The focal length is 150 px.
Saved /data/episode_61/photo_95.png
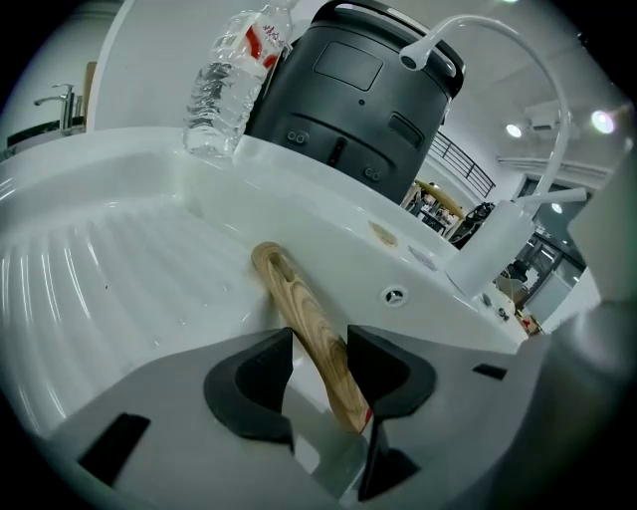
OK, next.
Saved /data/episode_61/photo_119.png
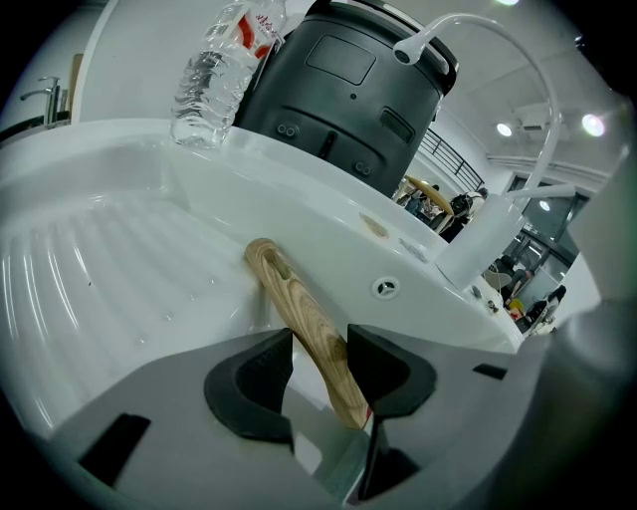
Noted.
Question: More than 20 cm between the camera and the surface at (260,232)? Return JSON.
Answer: {"estimate": false}

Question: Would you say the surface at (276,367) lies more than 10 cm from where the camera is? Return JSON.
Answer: {"estimate": false}

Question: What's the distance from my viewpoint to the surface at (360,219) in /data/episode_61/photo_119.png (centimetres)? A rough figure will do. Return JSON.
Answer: {"estimate_cm": 14}

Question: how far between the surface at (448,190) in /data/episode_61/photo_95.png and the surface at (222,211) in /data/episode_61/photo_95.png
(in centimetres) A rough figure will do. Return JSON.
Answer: {"estimate_cm": 664}

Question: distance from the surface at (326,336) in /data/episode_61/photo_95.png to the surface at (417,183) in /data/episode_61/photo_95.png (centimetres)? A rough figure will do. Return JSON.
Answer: {"estimate_cm": 92}

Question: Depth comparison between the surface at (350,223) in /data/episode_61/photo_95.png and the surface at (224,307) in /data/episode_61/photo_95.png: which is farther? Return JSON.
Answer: {"estimate": "surface at (350,223) in /data/episode_61/photo_95.png"}

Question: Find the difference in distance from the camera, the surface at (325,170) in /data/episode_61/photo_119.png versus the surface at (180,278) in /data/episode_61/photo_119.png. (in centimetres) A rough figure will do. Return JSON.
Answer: {"estimate_cm": 11}

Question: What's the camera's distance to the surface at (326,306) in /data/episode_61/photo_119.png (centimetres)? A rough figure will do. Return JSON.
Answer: {"estimate_cm": 14}

